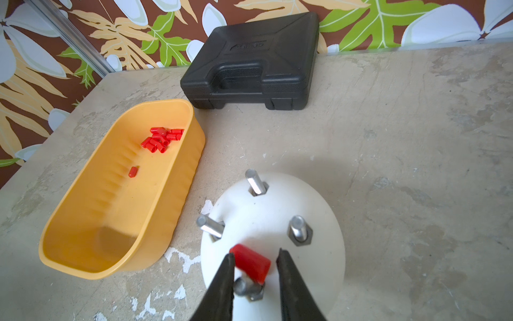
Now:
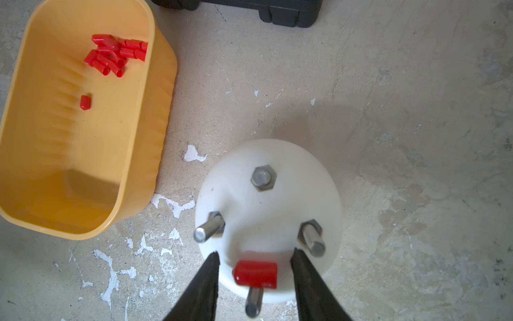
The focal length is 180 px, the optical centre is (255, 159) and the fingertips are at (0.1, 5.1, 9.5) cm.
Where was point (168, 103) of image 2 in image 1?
[194, 167]
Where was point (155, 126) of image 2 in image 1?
[181, 181]
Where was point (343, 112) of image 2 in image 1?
[340, 164]
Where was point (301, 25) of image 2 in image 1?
[296, 108]
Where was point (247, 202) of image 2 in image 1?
[244, 204]
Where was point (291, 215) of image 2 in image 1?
[280, 213]
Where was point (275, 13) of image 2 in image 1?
[276, 103]
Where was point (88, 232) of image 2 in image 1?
[103, 270]
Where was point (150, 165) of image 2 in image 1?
[171, 215]
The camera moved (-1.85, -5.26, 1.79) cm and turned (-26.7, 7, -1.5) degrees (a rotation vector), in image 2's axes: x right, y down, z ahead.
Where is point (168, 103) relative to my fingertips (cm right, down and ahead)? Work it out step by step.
Match in image 1: (194, 167)
Lens distortion: small, but non-square pixels can throw off triangulation
Estimated depth ≈ 22.9 cm
Right of the camera ≈ -11.1 cm
Down from the camera ≈ -6.7 cm
From the fingertips = (right, down, depth) - fingertips = (-11.1, -6.7, 22.9) - (0.1, 5.1, 9.5) = (-11.2, -11.8, 13.4) cm
Between the fingers? no
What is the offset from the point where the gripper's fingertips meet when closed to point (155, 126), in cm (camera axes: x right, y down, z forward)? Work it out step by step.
Match in image 1: (181, 181)
Lens distortion: small, but non-square pixels can throw off triangulation
Estimated depth ≈ 20.5 cm
Right of the camera ≈ -11.4 cm
Down from the camera ≈ -3.6 cm
From the fingertips = (right, down, depth) - fingertips = (-11.4, -3.6, 20.5) - (0.1, 5.1, 9.5) = (-11.5, -8.7, 11.0) cm
Between the fingers? no
